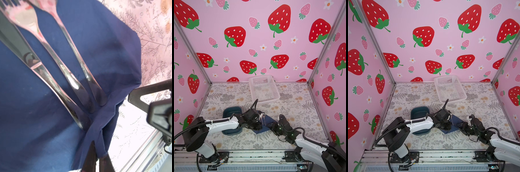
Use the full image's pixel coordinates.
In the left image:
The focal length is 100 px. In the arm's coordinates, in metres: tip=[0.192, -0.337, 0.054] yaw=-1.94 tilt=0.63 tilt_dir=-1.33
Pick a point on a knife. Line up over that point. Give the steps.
Knife: pixel (13, 42)
Spot straight below the gripper: (81, 127)
Error right in the picture ≈ -0.061 m
Error up in the picture ≈ 0.092 m
Picture right, in the arm's axes = (cos(yaw), sin(yaw)) = (cos(-1.94), sin(-1.94)) = (-0.361, -0.933)
Picture up, in the arm's axes = (-sin(yaw), cos(yaw)) = (0.933, -0.361)
Move = error right * picture right + error up * picture up = -0.061 * (-0.361, -0.933) + 0.092 * (0.933, -0.361) = (0.108, 0.024) m
Goal = tip + move = (0.192, -0.337) + (0.108, 0.024) = (0.300, -0.313) m
Length of the move = sqrt(0.108^2 + 0.024^2) = 0.111 m
Lined up already (within 0.02 m)? 0.111 >= 0.02, so no
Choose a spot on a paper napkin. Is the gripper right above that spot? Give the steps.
Paper napkin: pixel (9, 104)
Spot straight below the gripper: (81, 127)
Error right in the picture ≈ -0.069 m
Error up in the picture ≈ 0.041 m
Picture right, in the arm's axes = (cos(yaw), sin(yaw)) = (cos(-1.94), sin(-1.94)) = (-0.361, -0.933)
Picture up, in the arm's axes = (-sin(yaw), cos(yaw)) = (0.933, -0.361)
Move = error right * picture right + error up * picture up = -0.069 * (-0.361, -0.933) + 0.041 * (0.933, -0.361) = (0.063, 0.050) m
Goal = tip + move = (0.192, -0.337) + (0.063, 0.050) = (0.255, -0.287) m
Length of the move = sqrt(0.063^2 + 0.050^2) = 0.080 m
Lined up (within 0.02 m)? 0.080 >= 0.02, so no
